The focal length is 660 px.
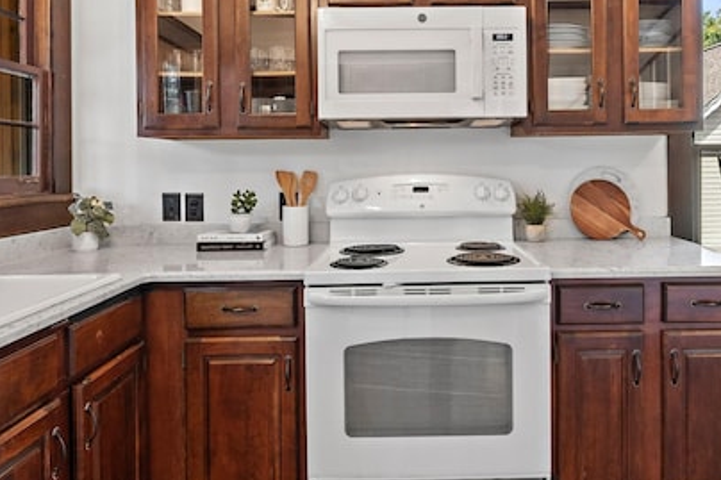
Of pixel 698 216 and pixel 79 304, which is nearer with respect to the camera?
pixel 79 304

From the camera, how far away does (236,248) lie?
102 inches

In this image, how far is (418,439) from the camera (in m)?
2.09

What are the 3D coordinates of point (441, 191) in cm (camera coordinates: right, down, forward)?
(33, -20, 265)

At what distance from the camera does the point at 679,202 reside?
2747 millimetres

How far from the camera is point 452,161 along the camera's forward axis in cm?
276

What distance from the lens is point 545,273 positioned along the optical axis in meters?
2.03

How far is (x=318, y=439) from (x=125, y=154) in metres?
1.52

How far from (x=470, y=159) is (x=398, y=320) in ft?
3.21

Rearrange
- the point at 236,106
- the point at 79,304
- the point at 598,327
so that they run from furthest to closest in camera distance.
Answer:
the point at 236,106 > the point at 598,327 > the point at 79,304

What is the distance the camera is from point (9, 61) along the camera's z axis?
252cm

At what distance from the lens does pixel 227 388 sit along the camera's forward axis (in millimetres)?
2191

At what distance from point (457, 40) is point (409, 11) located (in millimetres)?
205

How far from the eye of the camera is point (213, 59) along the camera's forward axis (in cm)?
246

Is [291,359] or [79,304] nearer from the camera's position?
[79,304]

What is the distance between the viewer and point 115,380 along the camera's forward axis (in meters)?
1.99

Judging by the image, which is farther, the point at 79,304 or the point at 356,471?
the point at 356,471

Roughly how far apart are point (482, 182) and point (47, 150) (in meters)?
1.76

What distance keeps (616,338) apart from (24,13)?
2515mm

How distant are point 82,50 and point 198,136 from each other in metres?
0.76

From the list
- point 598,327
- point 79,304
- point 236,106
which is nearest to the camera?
point 79,304

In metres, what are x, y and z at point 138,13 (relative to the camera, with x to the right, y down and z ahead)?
(-0.82, -0.84, 2.45)

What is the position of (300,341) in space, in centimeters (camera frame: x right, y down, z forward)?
(-19, 32, 216)
